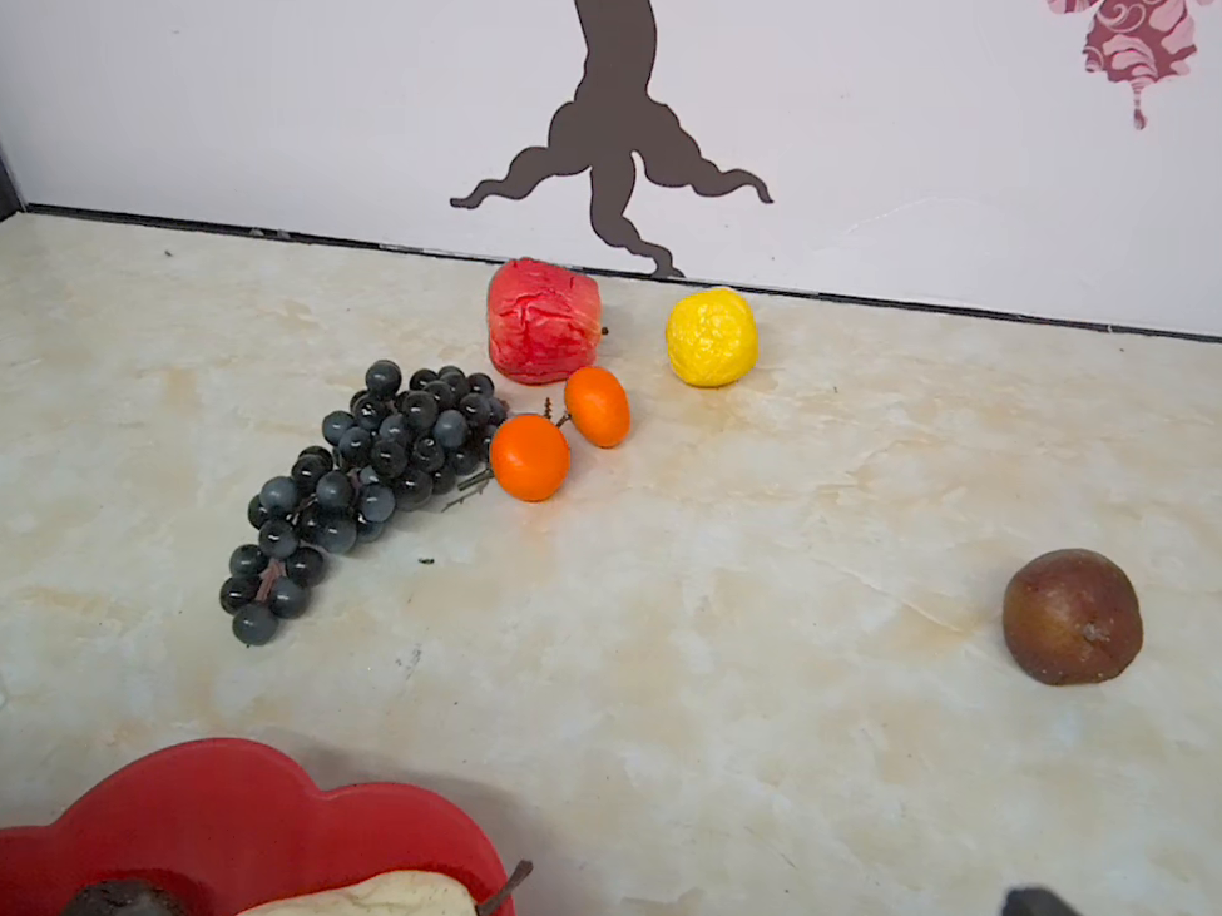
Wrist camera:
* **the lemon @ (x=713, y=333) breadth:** 5.2 centimeters
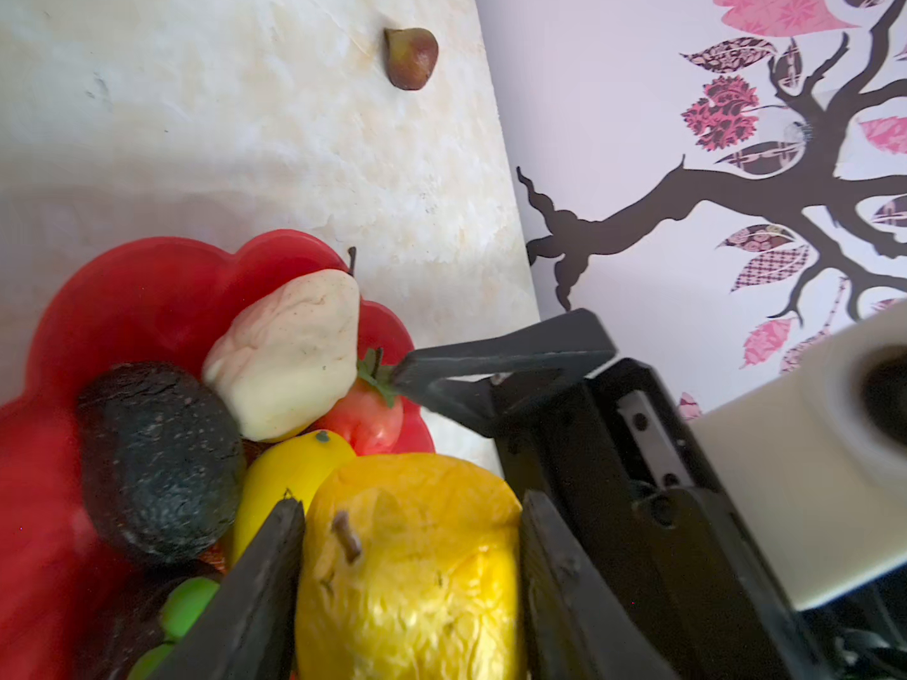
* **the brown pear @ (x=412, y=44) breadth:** 4.7 centimeters
